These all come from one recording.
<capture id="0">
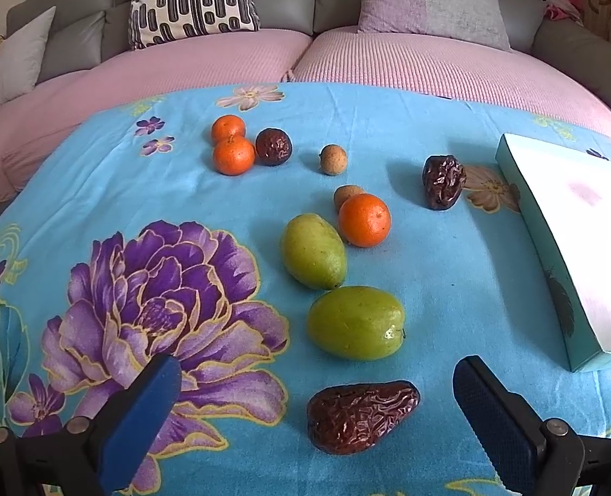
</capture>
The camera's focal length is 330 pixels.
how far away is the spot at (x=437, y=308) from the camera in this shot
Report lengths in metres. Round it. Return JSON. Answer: {"answer_m": 0.18}
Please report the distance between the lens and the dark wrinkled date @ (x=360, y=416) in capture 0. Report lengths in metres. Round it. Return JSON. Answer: {"answer_m": 0.13}
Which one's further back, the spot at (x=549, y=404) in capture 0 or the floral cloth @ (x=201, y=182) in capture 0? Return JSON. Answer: {"answer": "floral cloth @ (x=201, y=182) in capture 0"}
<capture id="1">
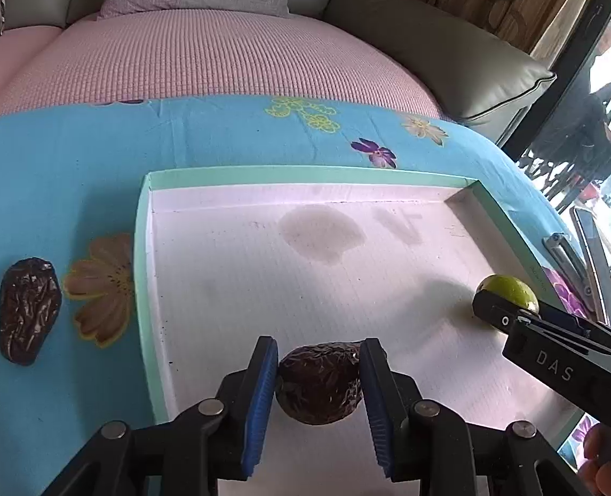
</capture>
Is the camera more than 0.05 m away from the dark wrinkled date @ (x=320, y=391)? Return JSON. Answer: {"answer": true}
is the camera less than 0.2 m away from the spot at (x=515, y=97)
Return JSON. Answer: {"answer": false}
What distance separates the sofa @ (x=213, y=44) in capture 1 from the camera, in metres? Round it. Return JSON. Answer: {"answer_m": 0.38}
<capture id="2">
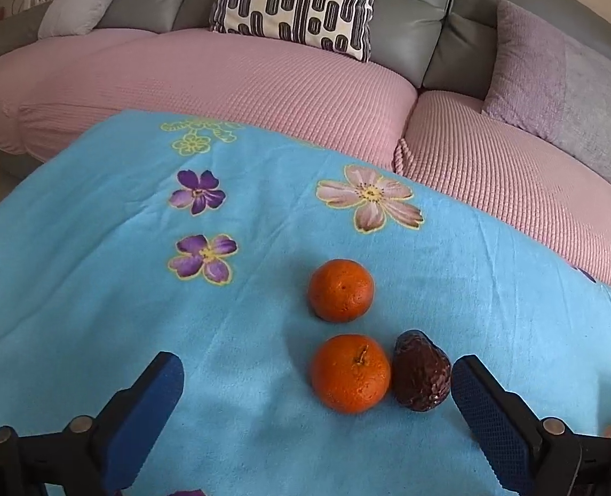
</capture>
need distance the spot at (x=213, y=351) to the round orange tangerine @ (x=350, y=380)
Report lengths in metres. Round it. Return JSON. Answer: {"answer_m": 0.07}
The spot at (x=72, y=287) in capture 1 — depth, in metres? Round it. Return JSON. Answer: {"answer_m": 0.15}
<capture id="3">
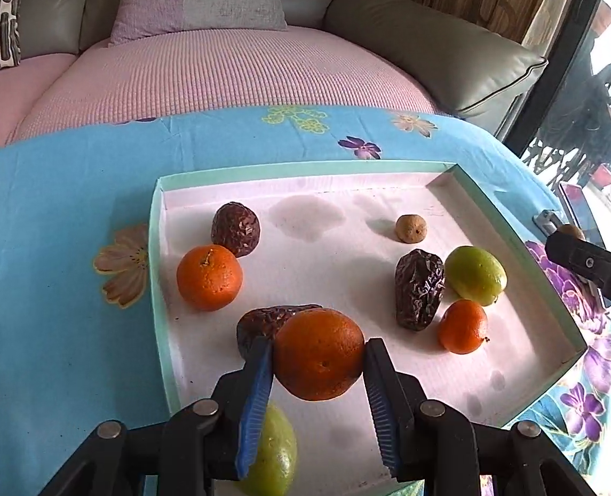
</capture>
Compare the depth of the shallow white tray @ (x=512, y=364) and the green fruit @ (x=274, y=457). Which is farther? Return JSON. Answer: {"answer": "shallow white tray"}
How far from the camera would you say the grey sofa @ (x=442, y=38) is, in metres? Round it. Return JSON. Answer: {"answer_m": 0.54}
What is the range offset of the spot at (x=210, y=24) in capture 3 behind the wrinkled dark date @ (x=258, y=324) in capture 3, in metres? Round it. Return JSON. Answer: {"answer_m": 0.41}
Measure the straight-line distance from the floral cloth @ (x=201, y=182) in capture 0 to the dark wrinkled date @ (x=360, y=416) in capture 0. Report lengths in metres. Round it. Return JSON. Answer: {"answer_m": 0.23}
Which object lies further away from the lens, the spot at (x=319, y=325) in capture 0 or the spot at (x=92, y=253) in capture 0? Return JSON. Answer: {"answer": "spot at (x=92, y=253) in capture 0"}
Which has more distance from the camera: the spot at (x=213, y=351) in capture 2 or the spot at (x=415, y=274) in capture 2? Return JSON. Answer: {"answer": "spot at (x=415, y=274) in capture 2"}
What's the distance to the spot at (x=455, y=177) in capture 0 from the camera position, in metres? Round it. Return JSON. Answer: {"answer_m": 0.24}
